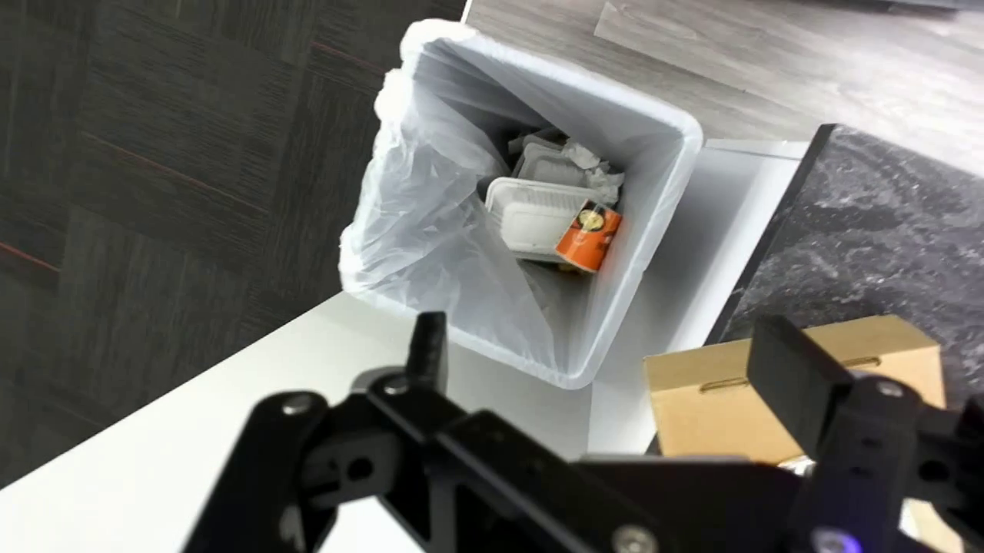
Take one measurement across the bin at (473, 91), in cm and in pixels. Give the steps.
Actual size ≈ 37.9 cm
Edges: (374, 143), (649, 260)
Size in pixels = √((649 - 374)² + (260 - 143)²) = 299 px
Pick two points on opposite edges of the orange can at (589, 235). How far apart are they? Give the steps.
Actual size ≈ 11.8 cm
Edges: (573, 264), (605, 207)
Size in pixels = √((605 - 573)² + (264 - 207)²) = 65 px
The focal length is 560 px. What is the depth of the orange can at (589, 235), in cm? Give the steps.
Depth = focal length · actual size / size in pixels = 560 · 11.8 / 65 = 101.7 cm
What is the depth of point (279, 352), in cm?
102.5
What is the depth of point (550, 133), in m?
1.156
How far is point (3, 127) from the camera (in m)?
1.788
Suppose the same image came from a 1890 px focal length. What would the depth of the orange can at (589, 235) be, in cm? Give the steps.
Depth = focal length · actual size / size in pixels = 1890 · 11.8 / 65 = 343.1 cm
